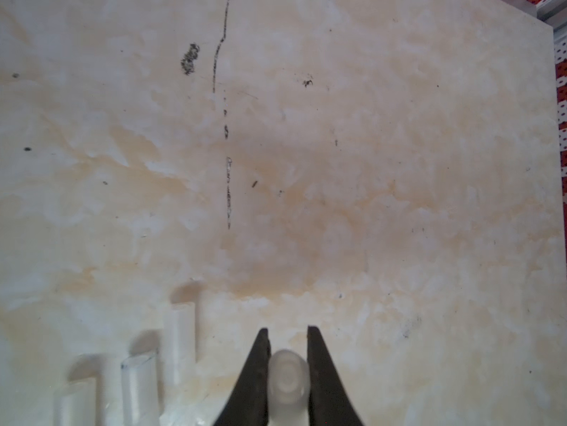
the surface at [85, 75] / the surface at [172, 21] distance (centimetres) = 6.0
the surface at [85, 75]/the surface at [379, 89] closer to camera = surface at [85, 75]
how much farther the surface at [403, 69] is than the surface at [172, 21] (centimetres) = 5.1
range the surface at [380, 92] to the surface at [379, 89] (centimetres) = 0.2
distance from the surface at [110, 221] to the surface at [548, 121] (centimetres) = 41.8
